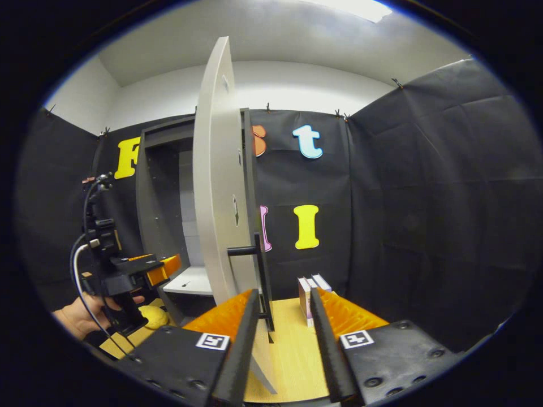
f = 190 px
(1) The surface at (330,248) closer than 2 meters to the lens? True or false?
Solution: True
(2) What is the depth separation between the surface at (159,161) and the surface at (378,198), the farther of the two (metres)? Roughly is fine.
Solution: About 0.21 meters
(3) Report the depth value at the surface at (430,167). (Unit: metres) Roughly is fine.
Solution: About 0.49 meters
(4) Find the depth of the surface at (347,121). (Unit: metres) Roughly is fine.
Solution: About 1.03 meters
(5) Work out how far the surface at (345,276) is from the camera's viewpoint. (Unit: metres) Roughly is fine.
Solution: About 0.99 meters
